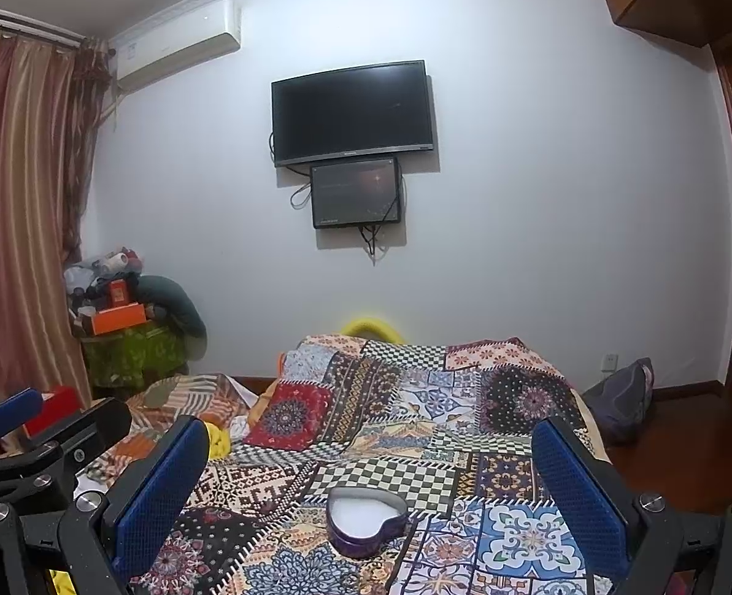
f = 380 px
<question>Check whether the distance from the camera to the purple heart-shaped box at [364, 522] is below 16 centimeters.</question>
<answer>no</answer>
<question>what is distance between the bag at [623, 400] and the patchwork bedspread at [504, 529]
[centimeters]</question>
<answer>about 137.4 centimeters</answer>
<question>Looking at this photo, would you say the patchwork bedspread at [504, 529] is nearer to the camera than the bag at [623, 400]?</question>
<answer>yes</answer>
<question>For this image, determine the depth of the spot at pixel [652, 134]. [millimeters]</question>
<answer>about 1355 millimeters</answer>
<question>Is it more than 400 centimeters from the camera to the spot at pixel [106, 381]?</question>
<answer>no</answer>
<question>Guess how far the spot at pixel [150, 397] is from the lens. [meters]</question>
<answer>about 1.236 meters</answer>
